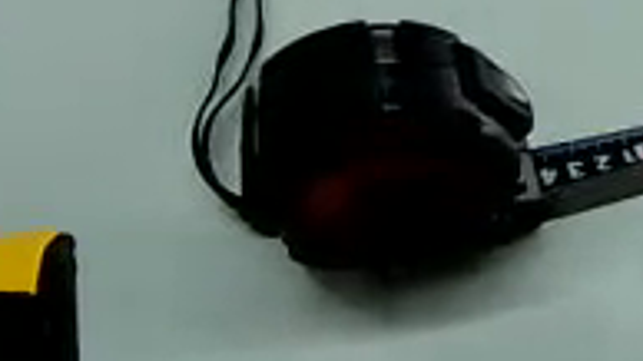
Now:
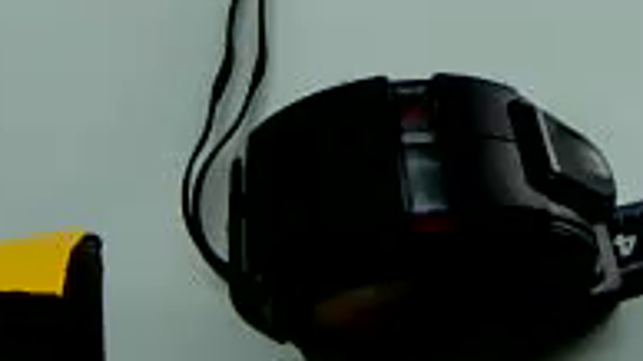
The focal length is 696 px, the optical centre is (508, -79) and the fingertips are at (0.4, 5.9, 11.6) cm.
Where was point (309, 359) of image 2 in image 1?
[292, 257]
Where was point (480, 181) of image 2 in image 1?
[430, 92]
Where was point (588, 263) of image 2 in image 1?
[512, 172]
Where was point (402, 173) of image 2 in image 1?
[375, 85]
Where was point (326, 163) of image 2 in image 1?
[320, 83]
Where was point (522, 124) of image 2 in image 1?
[461, 58]
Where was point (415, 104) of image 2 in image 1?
[385, 40]
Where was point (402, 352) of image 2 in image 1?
[369, 246]
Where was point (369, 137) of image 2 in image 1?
[352, 62]
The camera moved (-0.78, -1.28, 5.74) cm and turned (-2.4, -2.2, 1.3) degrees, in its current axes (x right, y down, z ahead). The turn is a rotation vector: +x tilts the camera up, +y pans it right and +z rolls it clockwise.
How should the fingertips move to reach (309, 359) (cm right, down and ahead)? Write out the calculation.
Match in image 1: (292, 257)
Lens distortion: too large to triangulate
Depth by eye ≈ 15.3 cm
Right of the camera ≈ -5.3 cm
Down from the camera ≈ 11.6 cm
From the fingertips = (right, down, depth) - fingertips = (-5.3, 11.6, 15.3) - (0.4, 5.9, 11.6) = (-5.7, 5.7, 3.7) cm
Between the fingers? no
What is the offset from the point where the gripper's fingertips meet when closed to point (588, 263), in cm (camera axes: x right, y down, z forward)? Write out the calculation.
Match in image 1: (512, 172)
Lens distortion: too large to triangulate
Depth by eye ≈ 14.7 cm
Right of the camera ≈ 1.9 cm
Down from the camera ≈ 7.9 cm
From the fingertips = (right, down, depth) - fingertips = (1.9, 7.9, 14.7) - (0.4, 5.9, 11.6) = (1.5, 2.0, 3.1) cm
Between the fingers? no
